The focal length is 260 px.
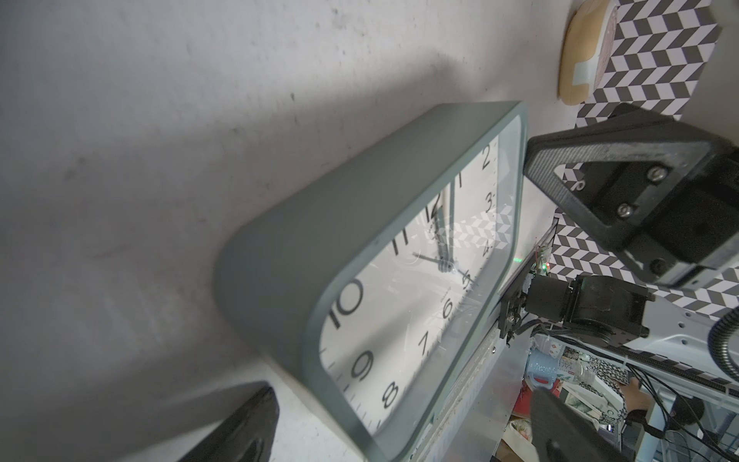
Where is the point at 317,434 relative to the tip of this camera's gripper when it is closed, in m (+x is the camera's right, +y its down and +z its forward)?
(-0.031, 0.038, 0.029)

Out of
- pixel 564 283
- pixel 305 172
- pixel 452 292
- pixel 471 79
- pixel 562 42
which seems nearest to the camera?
pixel 305 172

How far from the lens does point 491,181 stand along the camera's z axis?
0.128 meters

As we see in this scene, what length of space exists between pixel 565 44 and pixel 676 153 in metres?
0.285

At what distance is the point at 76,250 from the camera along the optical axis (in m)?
0.050

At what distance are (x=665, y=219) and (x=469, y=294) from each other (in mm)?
107

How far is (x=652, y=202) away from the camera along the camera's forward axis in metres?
0.133

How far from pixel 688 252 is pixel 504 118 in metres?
0.121

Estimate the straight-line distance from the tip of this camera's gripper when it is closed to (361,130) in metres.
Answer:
0.089

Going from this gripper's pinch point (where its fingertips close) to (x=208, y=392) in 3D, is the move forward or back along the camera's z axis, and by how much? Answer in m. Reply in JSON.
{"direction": "back", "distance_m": 0.018}

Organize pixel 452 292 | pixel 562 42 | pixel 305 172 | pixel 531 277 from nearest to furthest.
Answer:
1. pixel 305 172
2. pixel 452 292
3. pixel 562 42
4. pixel 531 277

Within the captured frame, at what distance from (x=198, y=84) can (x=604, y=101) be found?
0.738 metres

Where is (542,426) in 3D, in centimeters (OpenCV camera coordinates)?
(5.0, 5.4, 8.0)

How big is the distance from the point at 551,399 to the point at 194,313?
107mm

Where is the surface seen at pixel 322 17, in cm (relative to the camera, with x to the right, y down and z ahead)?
(-1.7, -6.0, 7.5)

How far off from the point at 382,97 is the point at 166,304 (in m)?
0.093

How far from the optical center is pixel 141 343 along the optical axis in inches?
2.45

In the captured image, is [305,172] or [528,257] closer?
[305,172]

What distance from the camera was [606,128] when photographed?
13.4 cm

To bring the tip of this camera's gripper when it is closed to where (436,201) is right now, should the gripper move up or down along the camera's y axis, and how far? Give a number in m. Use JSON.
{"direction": "up", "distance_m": 0.063}

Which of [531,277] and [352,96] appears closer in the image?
[352,96]

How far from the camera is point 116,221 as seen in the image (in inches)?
2.11

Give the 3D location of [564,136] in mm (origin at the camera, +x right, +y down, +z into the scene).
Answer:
(94, -50, 133)

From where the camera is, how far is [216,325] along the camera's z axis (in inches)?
2.96

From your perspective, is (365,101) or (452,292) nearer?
(365,101)

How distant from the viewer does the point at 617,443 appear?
646mm

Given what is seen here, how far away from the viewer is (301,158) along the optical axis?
8.1cm
